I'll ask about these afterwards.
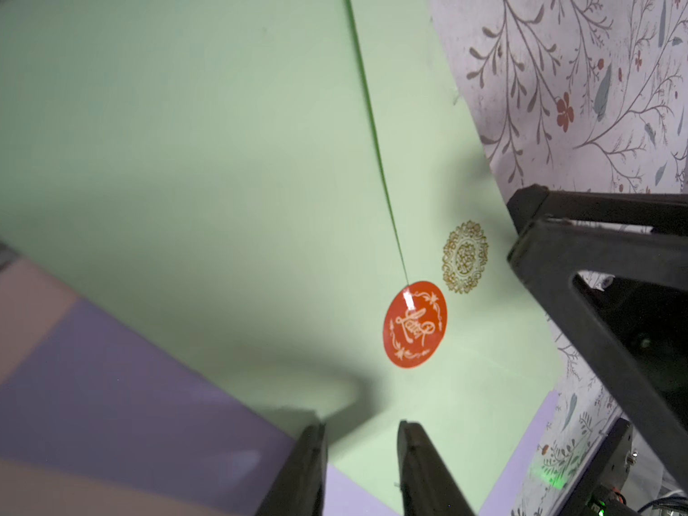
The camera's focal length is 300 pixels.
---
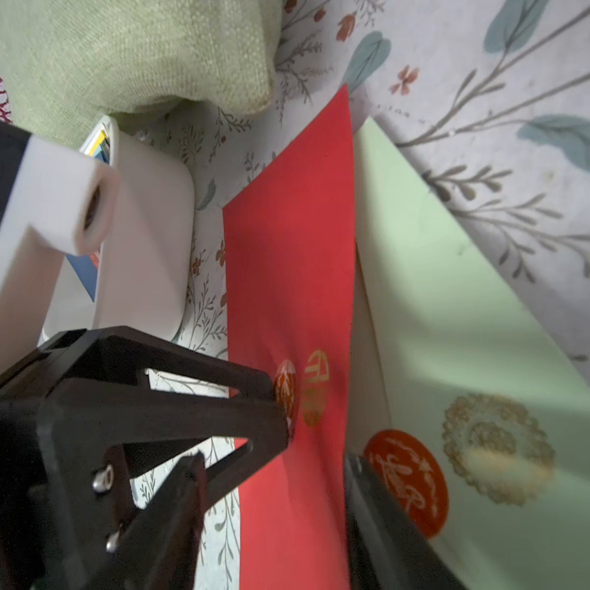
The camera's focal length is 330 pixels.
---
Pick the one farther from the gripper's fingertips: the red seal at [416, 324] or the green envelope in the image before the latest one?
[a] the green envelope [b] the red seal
a
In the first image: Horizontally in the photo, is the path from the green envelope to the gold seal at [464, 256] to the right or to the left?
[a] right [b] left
a
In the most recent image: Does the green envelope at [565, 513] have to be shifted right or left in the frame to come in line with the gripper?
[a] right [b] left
b
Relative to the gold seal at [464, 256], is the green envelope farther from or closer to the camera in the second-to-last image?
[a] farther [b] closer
b
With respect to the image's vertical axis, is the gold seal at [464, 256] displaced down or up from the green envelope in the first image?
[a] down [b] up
a
